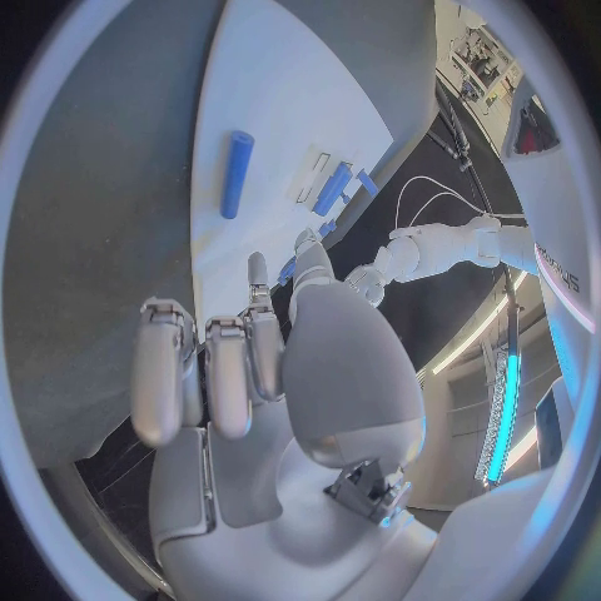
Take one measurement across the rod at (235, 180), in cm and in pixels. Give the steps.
True size: about 4.9 cm
Opposite edges: (229, 219), (243, 132)
Size in the image = sqrt((243 - 229)^2 + (219 - 132)^2) = 88 px
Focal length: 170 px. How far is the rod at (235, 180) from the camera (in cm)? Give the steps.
Depth = focal length * true size / size in the image = 170 * 4.9 / 88 = 9.5 cm
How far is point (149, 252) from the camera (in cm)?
9.2
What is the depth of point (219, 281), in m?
0.205
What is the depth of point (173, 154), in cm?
6.3
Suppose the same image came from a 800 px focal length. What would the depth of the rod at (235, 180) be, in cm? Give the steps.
Depth = focal length * true size / size in the image = 800 * 4.9 / 88 = 44.5 cm
